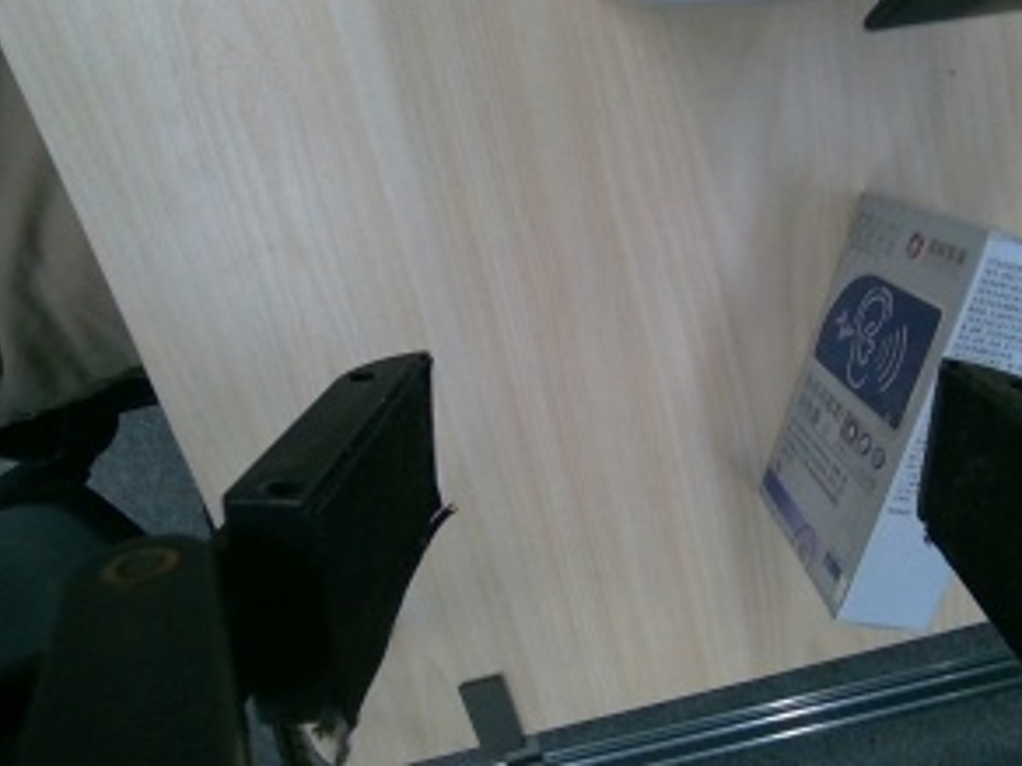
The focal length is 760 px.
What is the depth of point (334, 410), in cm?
8.4
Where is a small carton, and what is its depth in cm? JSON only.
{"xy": [946, 288], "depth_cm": 22.9}
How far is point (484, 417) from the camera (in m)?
0.31
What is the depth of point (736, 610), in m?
0.36
